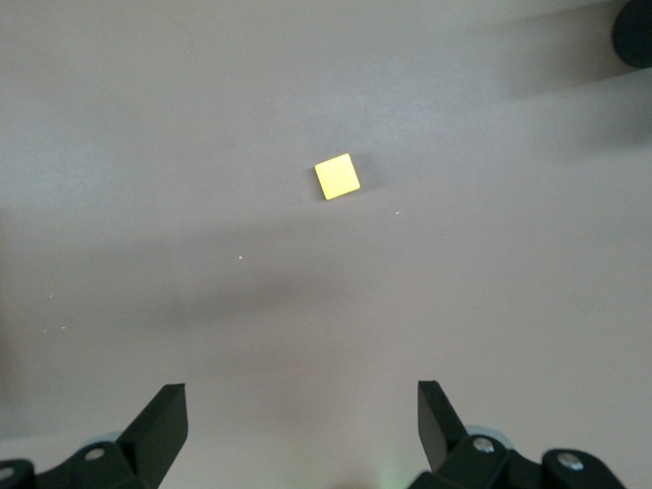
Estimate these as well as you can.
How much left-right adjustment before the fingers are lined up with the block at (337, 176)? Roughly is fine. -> Right by 3cm
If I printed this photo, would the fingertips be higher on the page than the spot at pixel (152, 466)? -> Yes
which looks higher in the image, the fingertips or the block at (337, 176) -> The block at (337, 176)
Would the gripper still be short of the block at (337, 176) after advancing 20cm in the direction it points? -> Yes
